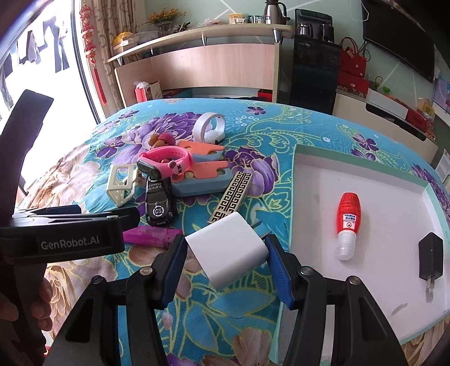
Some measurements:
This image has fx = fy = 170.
Which is more close to camera, the black toy car or the white charger cube?
a) the white charger cube
b) the black toy car
Answer: a)
Estimate the white charger cube's real width, not how big it looks in the image.
a) 2 cm
b) 8 cm
c) 16 cm
d) 4 cm
Answer: d)
dist the white charger cube at pixel (227, 248) to the black toy car at pixel (161, 211)?
a) 17 cm
b) 9 cm
Answer: b)
